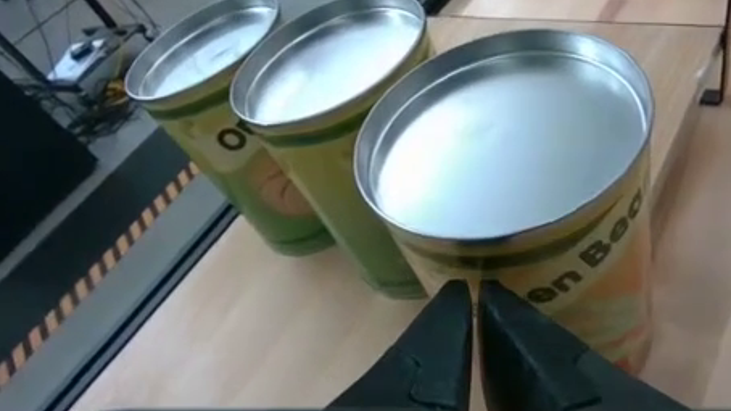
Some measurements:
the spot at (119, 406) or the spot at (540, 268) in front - The spot at (540, 268)
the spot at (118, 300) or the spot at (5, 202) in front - The spot at (118, 300)
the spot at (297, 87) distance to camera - 16.6 cm
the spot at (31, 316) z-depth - 186.2 cm
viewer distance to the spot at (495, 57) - 13.9 cm
